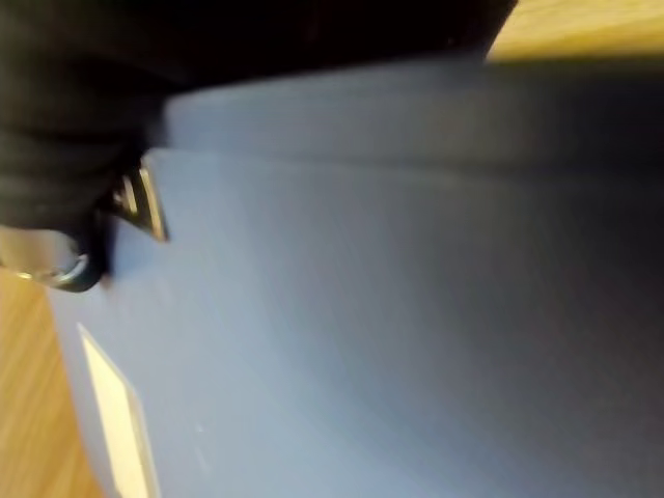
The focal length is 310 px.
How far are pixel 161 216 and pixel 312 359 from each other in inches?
3.17

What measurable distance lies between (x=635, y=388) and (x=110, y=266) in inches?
6.52

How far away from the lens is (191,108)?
0.256 feet

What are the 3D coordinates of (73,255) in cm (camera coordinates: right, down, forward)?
(-10.8, -0.2, 13.6)

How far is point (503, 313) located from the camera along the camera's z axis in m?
0.038

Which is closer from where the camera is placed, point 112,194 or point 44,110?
point 44,110

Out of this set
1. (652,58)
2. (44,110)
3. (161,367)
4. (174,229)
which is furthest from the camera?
(161,367)

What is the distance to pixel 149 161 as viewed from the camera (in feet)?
0.353

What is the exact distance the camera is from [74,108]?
0.080 metres

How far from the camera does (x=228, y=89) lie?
6.4 cm

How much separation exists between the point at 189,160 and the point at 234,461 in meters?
0.091

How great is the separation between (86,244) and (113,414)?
9.7 cm

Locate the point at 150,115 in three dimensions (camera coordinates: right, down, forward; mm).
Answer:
(-51, -43, 93)

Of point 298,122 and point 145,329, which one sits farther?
point 145,329

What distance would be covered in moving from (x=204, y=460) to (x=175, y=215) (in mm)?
87

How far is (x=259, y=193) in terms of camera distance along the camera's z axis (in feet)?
0.187

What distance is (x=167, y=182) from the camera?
10.2 cm

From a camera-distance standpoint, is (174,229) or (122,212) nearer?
(174,229)

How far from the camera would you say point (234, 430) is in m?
0.088

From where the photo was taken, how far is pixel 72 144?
9.7cm

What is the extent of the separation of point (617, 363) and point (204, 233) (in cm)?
7.8

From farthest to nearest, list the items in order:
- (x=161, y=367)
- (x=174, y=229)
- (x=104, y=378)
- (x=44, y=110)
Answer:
(x=104, y=378) > (x=161, y=367) > (x=174, y=229) > (x=44, y=110)

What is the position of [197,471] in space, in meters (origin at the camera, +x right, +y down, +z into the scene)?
(-0.050, 0.084, 0.125)
